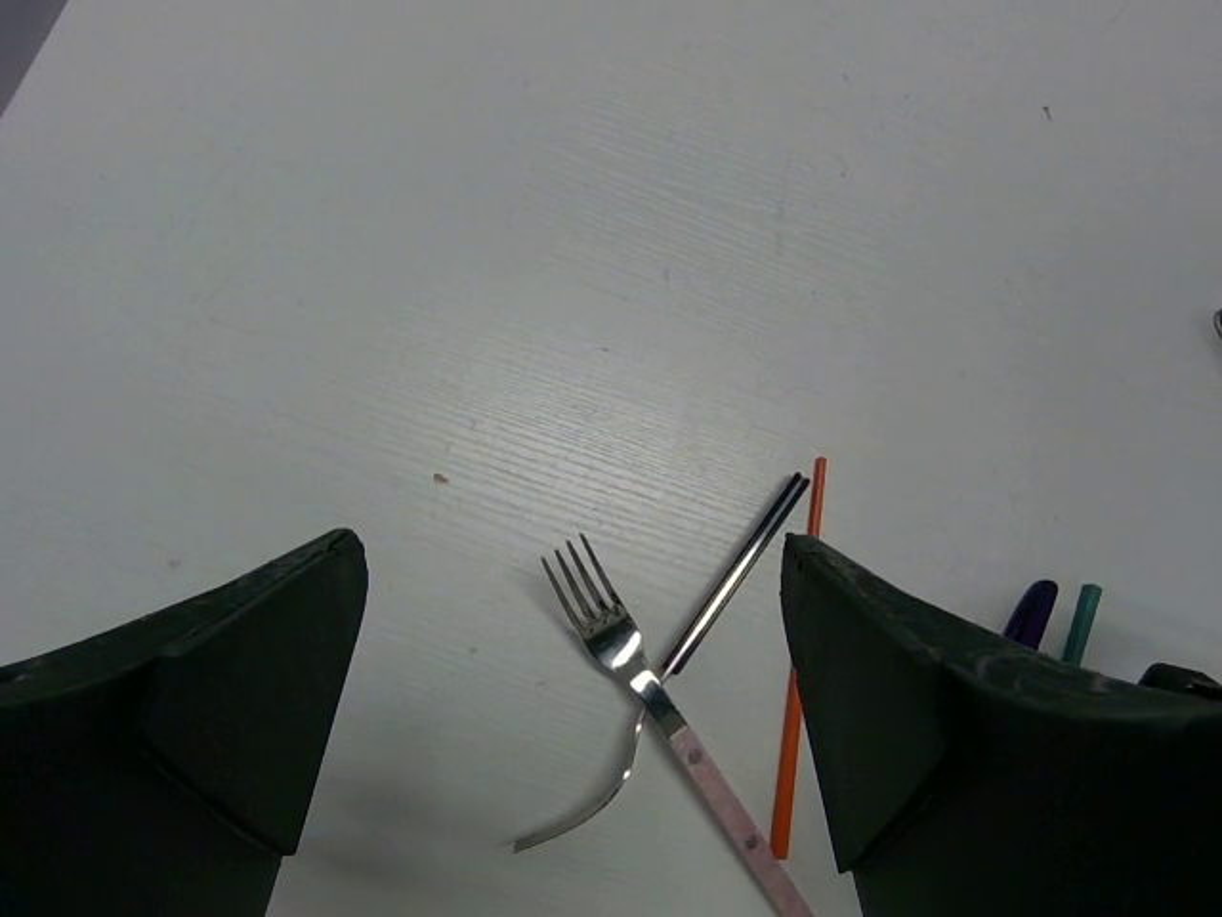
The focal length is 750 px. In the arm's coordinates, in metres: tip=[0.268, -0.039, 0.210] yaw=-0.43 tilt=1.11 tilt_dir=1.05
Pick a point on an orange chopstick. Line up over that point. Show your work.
Orange chopstick: at (791, 734)
Where the gripper would land: (505, 595)
Gap right in the picture: about 0.133 m
Gap up in the picture: about -0.063 m
Picture right, in the arm's axes = (cos(yaw), sin(yaw)) = (cos(-0.43), sin(-0.43)) = (0.909, -0.417)
Picture up, in the arm's axes = (-sin(yaw), cos(yaw)) = (0.417, 0.909)
Move = gap right * picture right + gap up * picture up = 0.133 * (0.909, -0.417) + (-0.063) * (0.417, 0.909) = (0.095, -0.113) m
Target = tip + move = (0.268, -0.039) + (0.095, -0.113) = (0.363, -0.152) m
Distance to move = sqrt(0.095^2 + (-0.113)^2) = 0.148 m
Lined up already (within 0.02 m)? 0.148 >= 0.02, so no
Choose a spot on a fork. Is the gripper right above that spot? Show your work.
Fork: at (604, 625)
Where the gripper would land: (505, 595)
Gap right in the picture: about 0.044 m
Gap up in the picture: about -0.013 m
Picture right, in the arm's axes = (cos(yaw), sin(yaw)) = (cos(-0.43), sin(-0.43)) = (0.909, -0.417)
Picture up, in the arm's axes = (-sin(yaw), cos(yaw)) = (0.417, 0.909)
Move = gap right * picture right + gap up * picture up = 0.044 * (0.909, -0.417) + (-0.013) * (0.417, 0.909) = (0.035, -0.030) m
Target = tip + move = (0.268, -0.039) + (0.035, -0.030) = (0.303, -0.069) m
Distance to move = sqrt(0.035^2 + (-0.030)^2) = 0.046 m
Lined up (within 0.02 m)? 0.046 >= 0.02, so no
